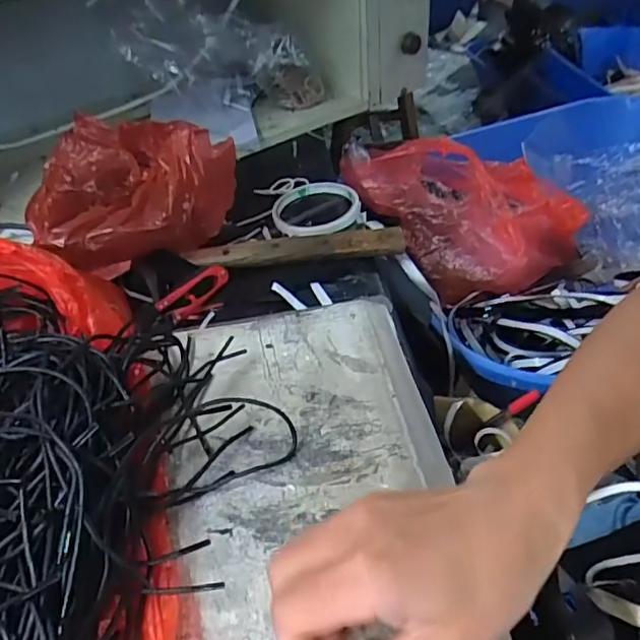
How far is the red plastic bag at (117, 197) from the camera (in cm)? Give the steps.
Edges: (28, 202), (233, 202)
Actual size ≈ 18.9 cm
Size in the image = 233 - 28 = 205 px
Focal length ≈ 570 px
Depth = focal length * actual size / size in the image = 570 * 18.9 / 205 = 52.6 cm
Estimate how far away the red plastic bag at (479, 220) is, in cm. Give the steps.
Edges: (371, 210), (589, 210)
Actual size ≈ 28.3 cm
Size in the image = 589 - 371 = 218 px
Depth = focal length * actual size / size in the image = 570 * 28.3 / 218 = 74.0 cm
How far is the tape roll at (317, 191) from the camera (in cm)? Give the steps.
Edges: (271, 215), (361, 203)
Actual size ≈ 8.9 cm
Size in the image = sqrt((361 - 271)^2 + (215 - 203)^2) = 91 px
Depth = focal length * actual size / size in the image = 570 * 8.9 / 91 = 55.7 cm
